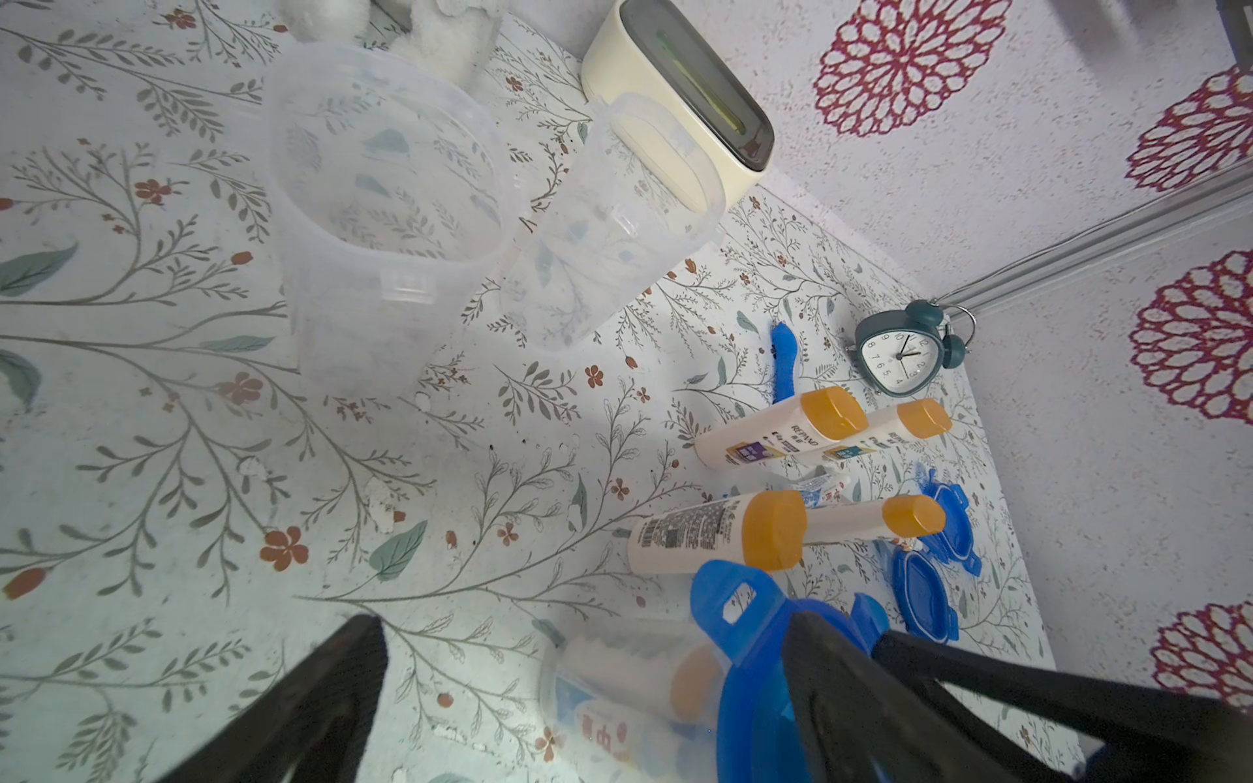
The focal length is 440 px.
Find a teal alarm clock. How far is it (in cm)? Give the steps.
Pixel: (902, 349)
Edges: (901, 310), (933, 377)
Size in the image = √((933 − 901)² + (377 − 310)²) = 74 px
True size ≈ 8.2 cm
Depth = focal length × true size ÷ size in the image = 440 × 8.2 ÷ 74 = 48.8 cm
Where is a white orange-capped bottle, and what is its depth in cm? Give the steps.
Pixel: (816, 419)
Edges: (701, 459), (861, 406)
Size in the image = √((861 − 701)² + (459 − 406)²) = 169 px
True size ≈ 11.6 cm
Depth = focal length × true size ÷ size in the image = 440 × 11.6 ÷ 169 = 30.2 cm
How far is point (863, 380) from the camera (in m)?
0.523
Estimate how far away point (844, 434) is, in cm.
28.2
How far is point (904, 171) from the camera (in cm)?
58.0
